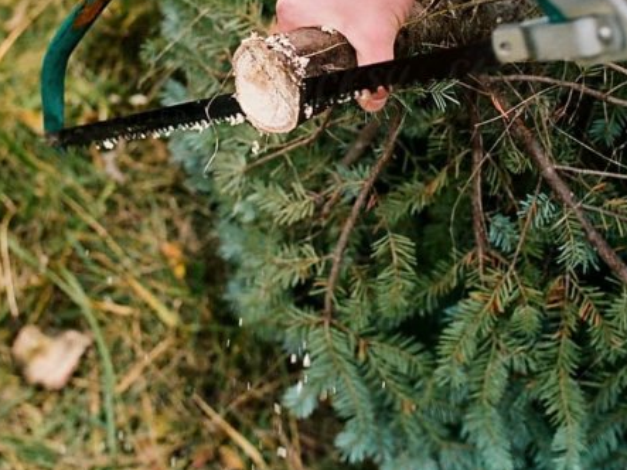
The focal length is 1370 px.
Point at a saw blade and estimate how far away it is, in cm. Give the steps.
Pixel: (312, 95)
Opposite edges: (53, 142), (494, 57)
Apparent size = sqrt((494 - 53)^2 + (142 - 57)^2) = 449 px
Actual size: about 39.7 cm
Depth = focal length * actual size / apparent size = 1370 * 39.7 / 449 = 121.1 cm
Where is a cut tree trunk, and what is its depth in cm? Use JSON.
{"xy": [331, 53], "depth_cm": 120.2}
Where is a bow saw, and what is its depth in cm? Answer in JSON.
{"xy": [317, 75], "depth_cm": 119.5}
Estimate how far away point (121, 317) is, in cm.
183.2
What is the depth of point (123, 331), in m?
1.819
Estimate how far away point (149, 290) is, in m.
1.839
